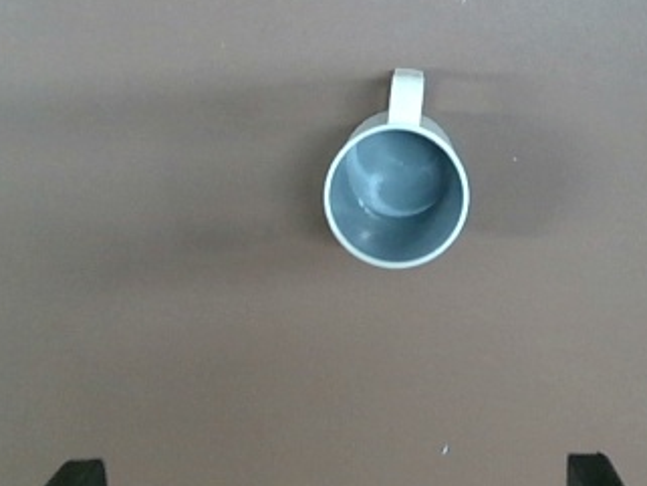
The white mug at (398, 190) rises 3.2 inches from the table.
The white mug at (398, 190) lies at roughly 21.1 inches from the camera.
